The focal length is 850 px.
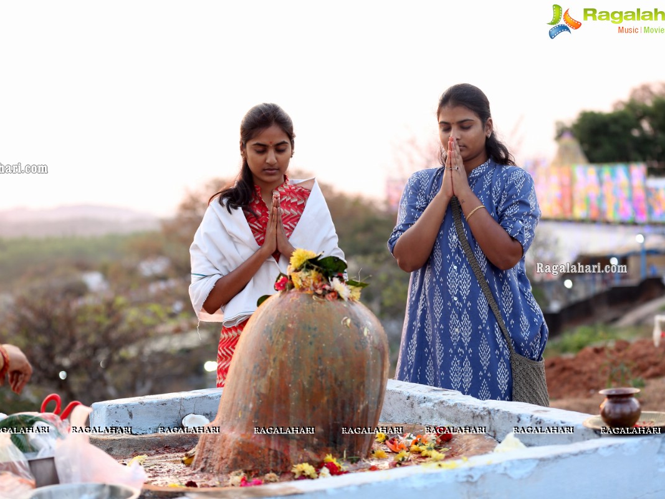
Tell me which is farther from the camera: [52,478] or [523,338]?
[523,338]

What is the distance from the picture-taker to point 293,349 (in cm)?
352

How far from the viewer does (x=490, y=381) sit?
13.8 ft

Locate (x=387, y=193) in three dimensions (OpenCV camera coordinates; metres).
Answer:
(1.00, -1.02, 15.33)

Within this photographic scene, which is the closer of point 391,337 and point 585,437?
point 585,437

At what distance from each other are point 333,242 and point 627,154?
97.7 ft

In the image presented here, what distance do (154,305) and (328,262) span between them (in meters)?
8.72

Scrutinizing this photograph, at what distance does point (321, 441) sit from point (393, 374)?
8.87m

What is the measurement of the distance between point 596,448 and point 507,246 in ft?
3.94

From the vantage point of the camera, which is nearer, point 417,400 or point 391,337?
point 417,400

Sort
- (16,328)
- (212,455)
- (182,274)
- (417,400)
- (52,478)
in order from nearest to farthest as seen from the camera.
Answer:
(52,478) → (212,455) → (417,400) → (16,328) → (182,274)

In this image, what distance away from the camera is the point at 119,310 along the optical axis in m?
11.3

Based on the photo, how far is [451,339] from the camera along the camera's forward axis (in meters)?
4.25

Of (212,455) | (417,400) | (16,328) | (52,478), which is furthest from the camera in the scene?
(16,328)

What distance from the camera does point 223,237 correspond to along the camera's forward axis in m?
4.36

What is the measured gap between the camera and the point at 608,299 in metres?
18.2

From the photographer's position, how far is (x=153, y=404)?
471 cm

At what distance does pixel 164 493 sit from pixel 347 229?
12.2 metres

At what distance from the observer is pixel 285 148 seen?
4.35m

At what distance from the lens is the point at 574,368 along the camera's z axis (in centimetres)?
1133

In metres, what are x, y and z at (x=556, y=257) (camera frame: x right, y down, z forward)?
(4.61, 0.16, 17.54)

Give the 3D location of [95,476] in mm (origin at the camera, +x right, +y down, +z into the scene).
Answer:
(-835, 801, 2981)

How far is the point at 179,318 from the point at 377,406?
9.28 m
